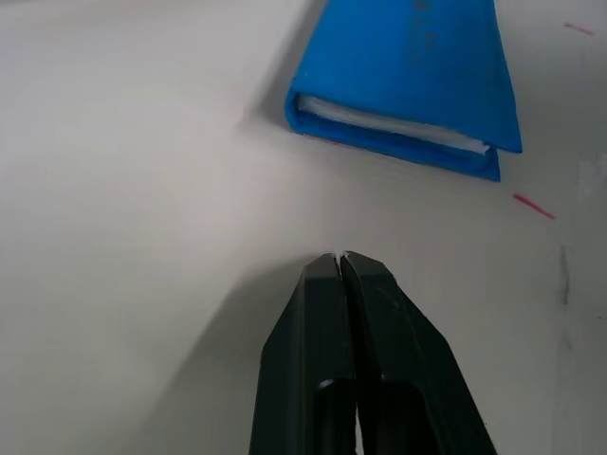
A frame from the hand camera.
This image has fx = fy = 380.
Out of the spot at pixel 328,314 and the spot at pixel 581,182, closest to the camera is the spot at pixel 328,314.
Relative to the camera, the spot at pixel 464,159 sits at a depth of 0.144m.
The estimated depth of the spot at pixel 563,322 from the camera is 0.113m.
